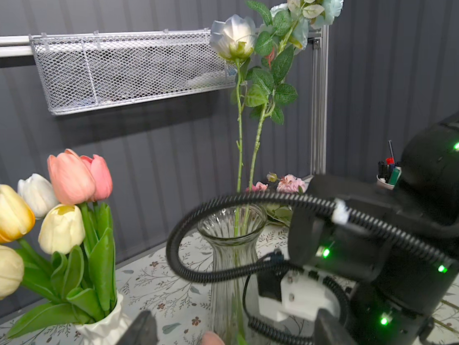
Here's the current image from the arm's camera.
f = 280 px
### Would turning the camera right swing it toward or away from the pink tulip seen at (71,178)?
Away from

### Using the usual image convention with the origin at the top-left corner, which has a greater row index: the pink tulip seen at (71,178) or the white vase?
The white vase

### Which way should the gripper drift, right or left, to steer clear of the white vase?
Right

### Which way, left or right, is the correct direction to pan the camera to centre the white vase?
Left

